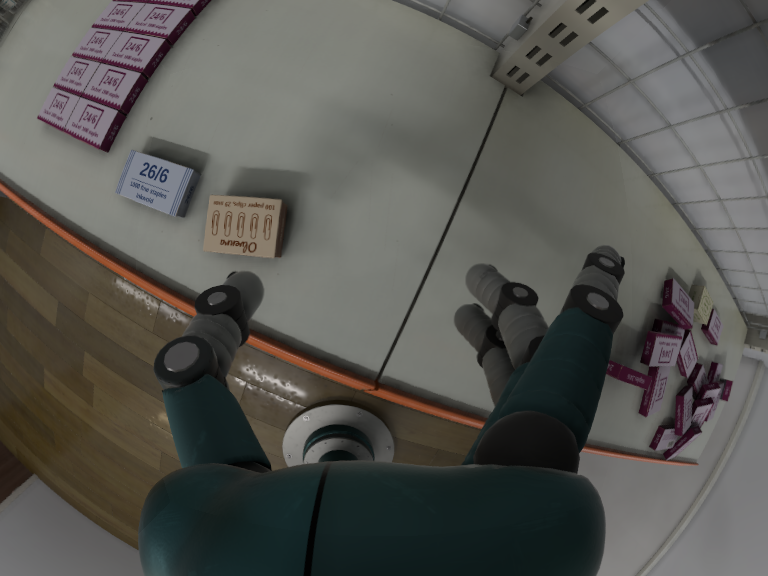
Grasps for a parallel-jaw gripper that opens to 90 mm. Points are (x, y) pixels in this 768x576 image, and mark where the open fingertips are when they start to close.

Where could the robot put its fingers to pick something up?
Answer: [[145, 220], [173, 148]]

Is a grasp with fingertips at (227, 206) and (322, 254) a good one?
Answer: No

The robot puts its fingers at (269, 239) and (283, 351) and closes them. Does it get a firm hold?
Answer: No

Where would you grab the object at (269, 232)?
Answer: [[244, 271], [255, 184]]

